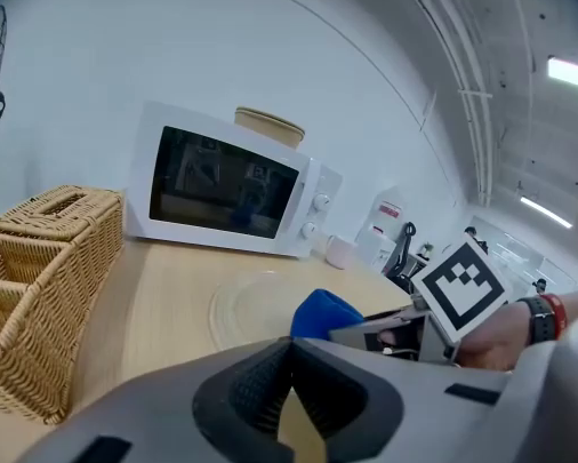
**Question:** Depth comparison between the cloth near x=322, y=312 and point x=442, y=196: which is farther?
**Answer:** Point x=442, y=196

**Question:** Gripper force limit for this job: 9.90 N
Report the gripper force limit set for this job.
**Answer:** The gripper force limit is 9.90 N.

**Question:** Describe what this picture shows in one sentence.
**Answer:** A wrist-style camera looks over a light wooden table with a white microwave, a wicker basket, a clear round plate and a blue item near a hand-held device with a black-and-white marker.

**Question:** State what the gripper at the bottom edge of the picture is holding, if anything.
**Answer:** The dark gripper at the bottom edge doesn't appear to be holding anything.

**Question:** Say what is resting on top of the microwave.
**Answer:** A round tan container is on top of the microwave.

